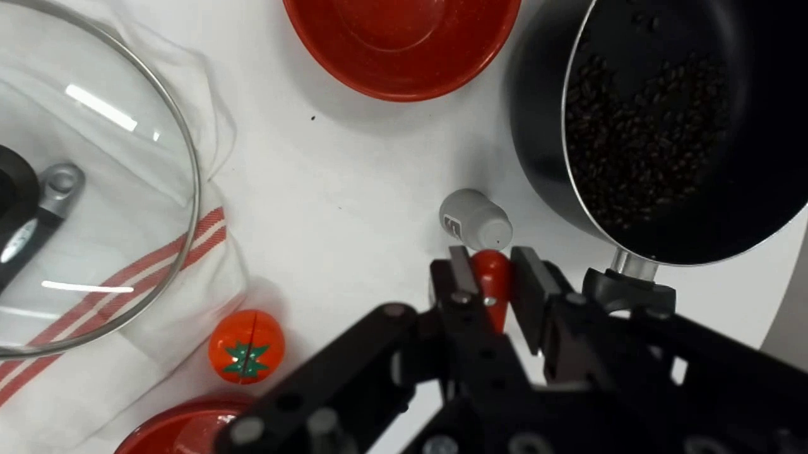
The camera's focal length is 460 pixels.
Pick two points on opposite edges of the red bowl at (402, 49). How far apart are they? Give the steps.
Real span ≈ 12.9 cm
Opposite edges: (308, 50), (498, 50)
Span in the image = 498 - 308 = 190 px
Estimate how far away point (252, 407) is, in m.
0.087
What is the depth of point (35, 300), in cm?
35.6
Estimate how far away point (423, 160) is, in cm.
39.3
